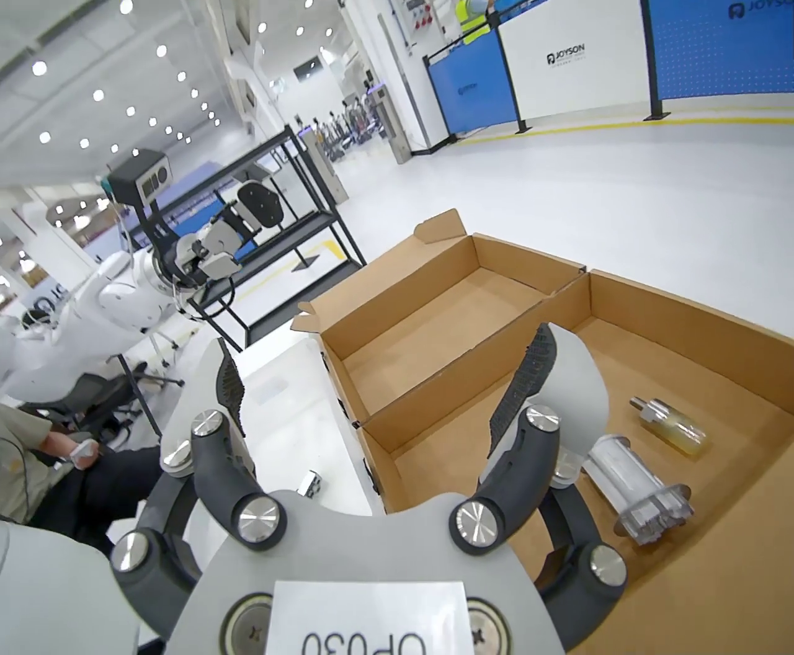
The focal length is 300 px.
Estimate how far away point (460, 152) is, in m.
3.625
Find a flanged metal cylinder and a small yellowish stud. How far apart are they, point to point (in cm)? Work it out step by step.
Flanged metal cylinder: at (637, 489), depth: about 19.1 cm
Small yellowish stud: at (670, 420), depth: about 23.0 cm
Gap in the image plane: about 7.2 cm
Depth gap = 23.0 - 19.1 = 3.9 cm
Distance = sqrt(gap in the image plane^2 + depth gap^2) = sqrt(7.2^2 + 3.9^2) = 8.2 cm
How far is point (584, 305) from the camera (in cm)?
35.1
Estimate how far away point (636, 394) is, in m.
0.274
